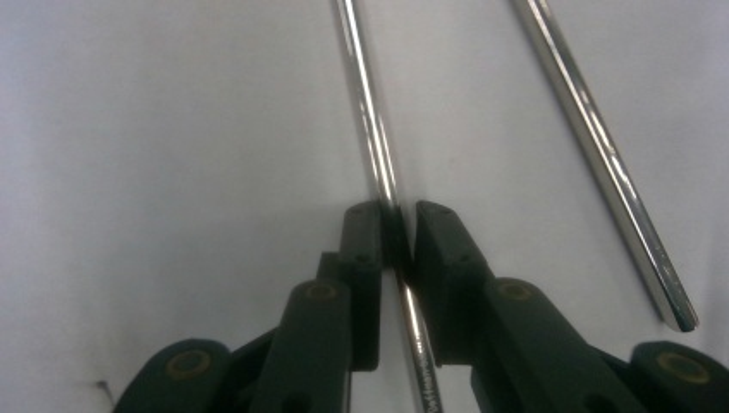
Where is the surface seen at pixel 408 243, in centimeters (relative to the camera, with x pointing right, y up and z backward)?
(1.1, -0.9, -9.5)

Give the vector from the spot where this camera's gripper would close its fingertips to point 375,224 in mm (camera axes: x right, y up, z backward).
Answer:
(-6, 3, 29)

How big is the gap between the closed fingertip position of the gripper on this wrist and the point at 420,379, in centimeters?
4.8

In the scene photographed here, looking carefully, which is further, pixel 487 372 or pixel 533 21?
pixel 533 21

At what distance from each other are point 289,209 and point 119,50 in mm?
60

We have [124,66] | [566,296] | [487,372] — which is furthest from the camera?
[566,296]

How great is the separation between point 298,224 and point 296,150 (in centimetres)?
2.1

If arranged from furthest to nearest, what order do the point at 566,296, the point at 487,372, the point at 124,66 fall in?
1. the point at 566,296
2. the point at 124,66
3. the point at 487,372

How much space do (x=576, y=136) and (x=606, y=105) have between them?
0.039 feet

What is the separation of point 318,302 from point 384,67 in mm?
67

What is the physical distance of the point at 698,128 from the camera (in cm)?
11.0

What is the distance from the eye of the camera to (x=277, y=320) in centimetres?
11.3

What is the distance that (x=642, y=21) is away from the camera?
0.103m

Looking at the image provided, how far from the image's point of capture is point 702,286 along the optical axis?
0.121m

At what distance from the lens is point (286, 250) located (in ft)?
0.359

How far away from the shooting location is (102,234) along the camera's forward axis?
0.343ft

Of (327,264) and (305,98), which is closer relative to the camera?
(327,264)

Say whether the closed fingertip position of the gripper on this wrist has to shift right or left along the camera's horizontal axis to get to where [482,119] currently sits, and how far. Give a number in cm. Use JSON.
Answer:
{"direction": "right", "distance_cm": 2.5}

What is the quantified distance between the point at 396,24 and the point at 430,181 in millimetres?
43

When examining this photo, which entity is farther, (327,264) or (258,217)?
(258,217)

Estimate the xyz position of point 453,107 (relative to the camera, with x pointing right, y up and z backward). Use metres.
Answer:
(0.025, 0.028, -0.104)

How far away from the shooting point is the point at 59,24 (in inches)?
3.68

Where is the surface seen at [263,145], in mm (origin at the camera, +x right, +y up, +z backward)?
(-28, 17, -103)

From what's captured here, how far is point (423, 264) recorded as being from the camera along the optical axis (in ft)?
0.281

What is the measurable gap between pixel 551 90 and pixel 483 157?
0.086ft

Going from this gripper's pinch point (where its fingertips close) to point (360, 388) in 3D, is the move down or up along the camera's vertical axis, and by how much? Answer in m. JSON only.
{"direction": "down", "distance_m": 0.052}

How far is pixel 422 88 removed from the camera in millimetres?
103
